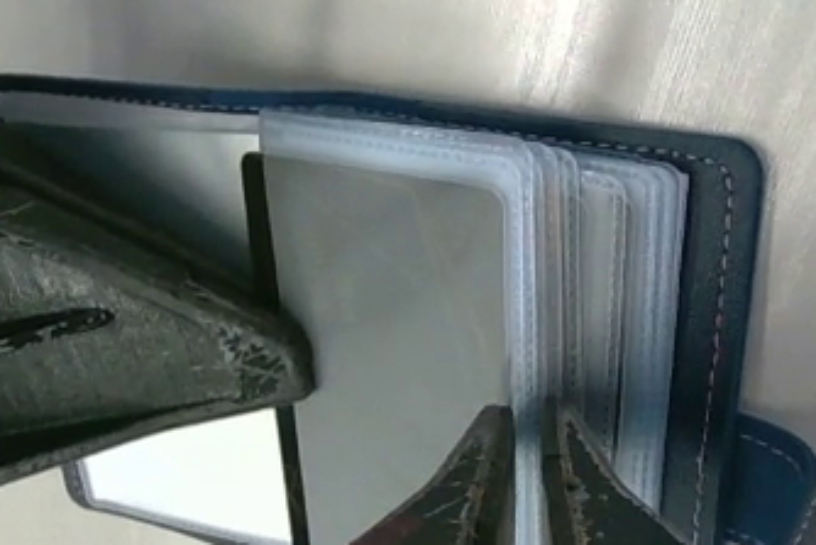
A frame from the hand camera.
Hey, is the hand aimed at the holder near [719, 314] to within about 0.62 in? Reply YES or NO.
NO

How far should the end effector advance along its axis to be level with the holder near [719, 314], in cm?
0.7 cm

